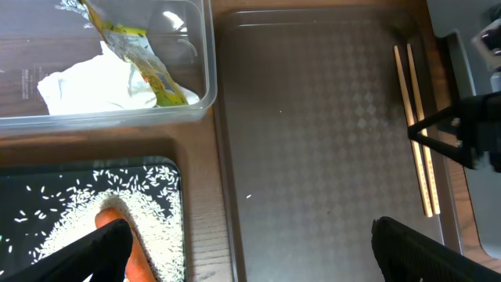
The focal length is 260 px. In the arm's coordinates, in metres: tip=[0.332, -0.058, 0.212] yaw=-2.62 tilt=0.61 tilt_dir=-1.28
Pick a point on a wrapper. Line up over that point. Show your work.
Wrapper: at (149, 66)
Going straight down, the gripper lands at: (223, 192)
Gap right in the picture ~ -0.085 m
Gap up in the picture ~ 0.134 m
Picture right, in the arm's axes = (cos(yaw), sin(yaw)) = (cos(-2.62), sin(-2.62)) = (-0.867, -0.498)
Picture up, in the arm's axes = (-sin(yaw), cos(yaw)) = (0.498, -0.867)
Move = gap right * picture right + gap up * picture up = -0.085 * (-0.867, -0.498) + 0.134 * (0.498, -0.867) = (0.140, -0.074) m
Target = tip + move = (0.332, -0.058) + (0.140, -0.074) = (0.472, -0.132) m
Distance to move = sqrt(0.140**2 + (-0.074)**2) = 0.158 m
Already lined up (within 0.02 m)? 0.158 >= 0.02, so no
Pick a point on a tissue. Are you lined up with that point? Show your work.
Tissue: at (86, 82)
Going straight down, the gripper lands at: (223, 192)
Gap right in the picture ~ -0.164 m
Gap up in the picture ~ 0.126 m
Picture right, in the arm's axes = (cos(yaw), sin(yaw)) = (cos(-2.62), sin(-2.62)) = (-0.867, -0.498)
Picture up, in the arm's axes = (-sin(yaw), cos(yaw)) = (0.498, -0.867)
Move = gap right * picture right + gap up * picture up = -0.164 * (-0.867, -0.498) + 0.126 * (0.498, -0.867) = (0.205, -0.028) m
Target = tip + move = (0.332, -0.058) + (0.205, -0.028) = (0.537, -0.086) m
Distance to move = sqrt(0.205**2 + (-0.028)**2) = 0.207 m
Lined up (within 0.02 m)? 0.207 >= 0.02, so no
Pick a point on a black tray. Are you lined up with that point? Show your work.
Black tray: at (78, 166)
Going straight down, the gripper lands at: (223, 192)
Gap right in the picture ~ -0.168 m
Gap up in the picture ~ 0.029 m
Picture right, in the arm's axes = (cos(yaw), sin(yaw)) = (cos(-2.62), sin(-2.62)) = (-0.867, -0.498)
Picture up, in the arm's axes = (-sin(yaw), cos(yaw)) = (0.498, -0.867)
Move = gap right * picture right + gap up * picture up = -0.168 * (-0.867, -0.498) + 0.029 * (0.498, -0.867) = (0.160, 0.059) m
Target = tip + move = (0.332, -0.058) + (0.160, 0.059) = (0.492, 0.001) m
Distance to move = sqrt(0.160**2 + 0.059**2) = 0.171 m
Lined up (within 0.02 m)? 0.171 >= 0.02, so no
